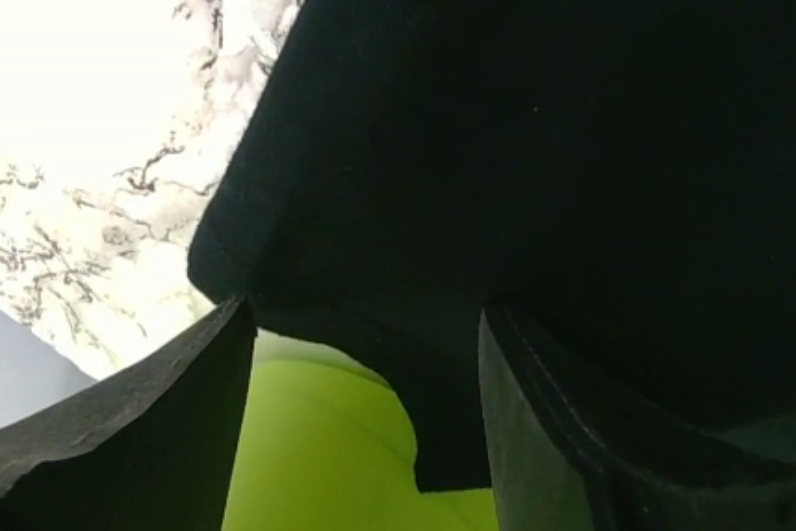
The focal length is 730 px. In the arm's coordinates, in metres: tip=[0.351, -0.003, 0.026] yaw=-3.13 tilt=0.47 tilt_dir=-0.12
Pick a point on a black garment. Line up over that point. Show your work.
Black garment: at (633, 69)
Going straight down, the gripper lands at: (376, 311)
Offset right in the picture ≈ 0.037 m
Offset up in the picture ≈ 0.066 m
Picture right, in the arm's axes = (cos(yaw), sin(yaw)) = (cos(-3.13), sin(-3.13)) = (-1.000, -0.012)
Picture up, in the arm's axes = (-sin(yaw), cos(yaw)) = (0.012, -1.000)
Move = offset right × picture right + offset up × picture up = 0.037 × (-1.000, -0.012) + 0.066 × (0.012, -1.000) = (-0.036, -0.066) m
Target = tip + move = (0.351, -0.003) + (-0.036, -0.066) = (0.315, -0.069) m
Length of the move = √((-0.036)² + (-0.066)²) = 0.075 m
Lined up before moving (within 0.02 m)? 0.075 ≥ 0.02, so no
